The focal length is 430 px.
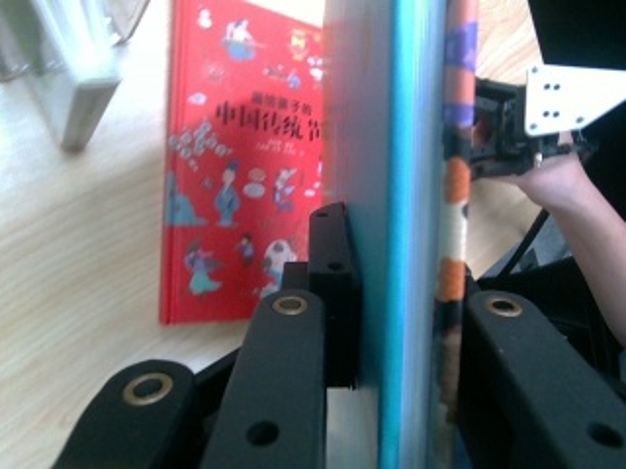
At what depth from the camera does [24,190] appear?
264mm

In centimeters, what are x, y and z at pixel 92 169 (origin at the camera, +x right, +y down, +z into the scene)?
(-14.5, -4.3, 28.3)

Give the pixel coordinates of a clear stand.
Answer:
[69, 67]

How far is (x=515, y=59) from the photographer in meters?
0.530

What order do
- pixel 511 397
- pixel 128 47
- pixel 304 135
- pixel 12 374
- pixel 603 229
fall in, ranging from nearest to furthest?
pixel 511 397 < pixel 12 374 < pixel 128 47 < pixel 304 135 < pixel 603 229

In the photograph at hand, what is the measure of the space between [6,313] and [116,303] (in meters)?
0.060

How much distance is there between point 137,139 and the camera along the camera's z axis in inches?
11.70

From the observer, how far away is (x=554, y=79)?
306 millimetres

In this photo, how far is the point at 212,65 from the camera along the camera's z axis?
313 mm

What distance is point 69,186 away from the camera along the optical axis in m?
0.276

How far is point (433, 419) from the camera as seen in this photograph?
66 millimetres

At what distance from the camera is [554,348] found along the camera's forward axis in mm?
62

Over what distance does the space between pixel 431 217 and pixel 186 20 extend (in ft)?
1.014

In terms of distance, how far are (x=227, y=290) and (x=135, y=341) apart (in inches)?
2.80

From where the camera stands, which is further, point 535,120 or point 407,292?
point 535,120

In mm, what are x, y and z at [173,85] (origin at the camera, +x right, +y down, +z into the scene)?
(-99, -107, 305)

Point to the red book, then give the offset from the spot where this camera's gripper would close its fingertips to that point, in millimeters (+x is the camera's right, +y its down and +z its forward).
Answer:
(235, 167), offset (-71, -58, 210)

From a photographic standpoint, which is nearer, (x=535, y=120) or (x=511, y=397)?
(x=511, y=397)
